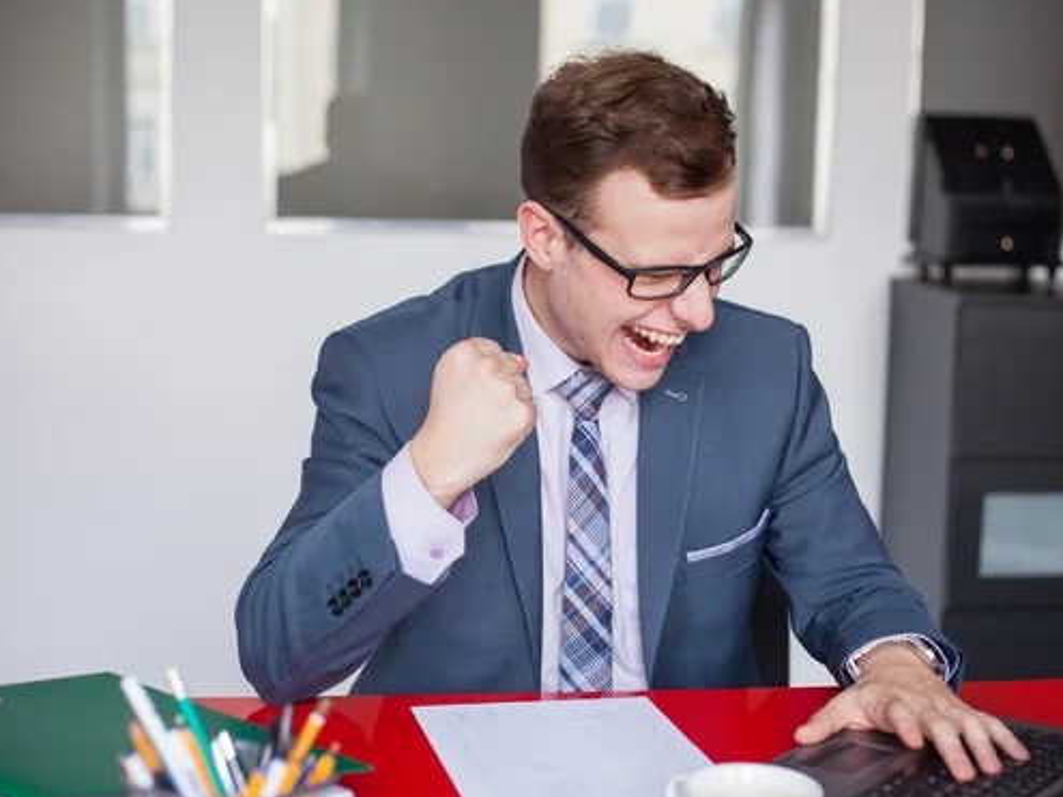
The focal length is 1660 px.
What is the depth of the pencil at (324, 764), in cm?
112.4
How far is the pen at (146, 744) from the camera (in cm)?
110.4
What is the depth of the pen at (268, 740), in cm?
116.9
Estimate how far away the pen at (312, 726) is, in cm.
112.1
